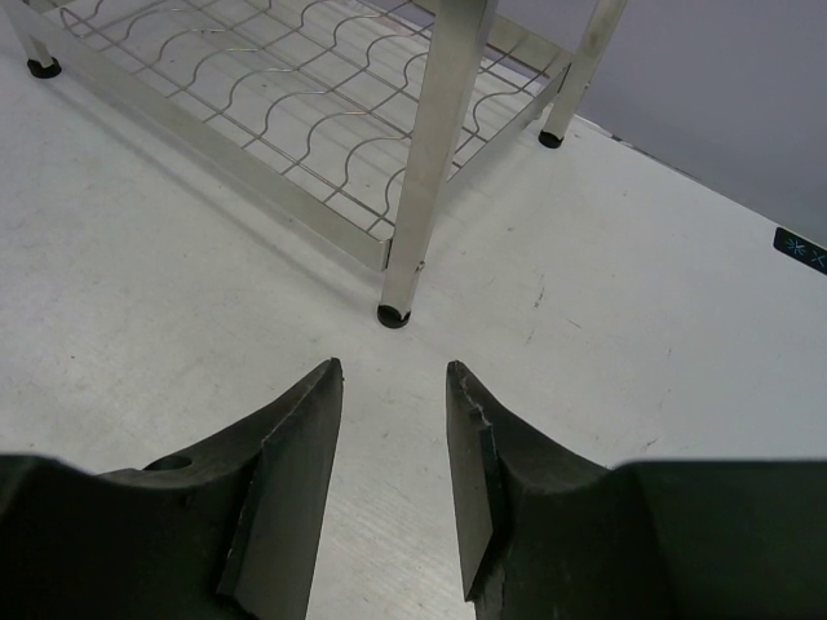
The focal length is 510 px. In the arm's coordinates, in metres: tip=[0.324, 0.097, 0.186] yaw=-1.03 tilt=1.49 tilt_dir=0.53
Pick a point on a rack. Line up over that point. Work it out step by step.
Rack: at (352, 110)
Going straight down, the gripper lands at: (355, 512)
Offset right in the image ≈ -0.029 m
Offset up in the image ≈ 0.353 m
Image right, in the arm's axes = (cos(yaw), sin(yaw)) = (cos(-1.03), sin(-1.03)) = (0.515, -0.857)
Image up, in the arm's axes = (-sin(yaw), cos(yaw)) = (0.857, 0.515)
Move = offset right × image right + offset up × image up = -0.029 × (0.515, -0.857) + 0.353 × (0.857, 0.515) = (0.288, 0.207) m
Target = tip + move = (0.324, 0.097) + (0.288, 0.207) = (0.612, 0.304) m
Length of the move = √(0.288² + 0.207²) = 0.355 m
Already lined up (within 0.02 m)? 0.355 ≥ 0.02, so no
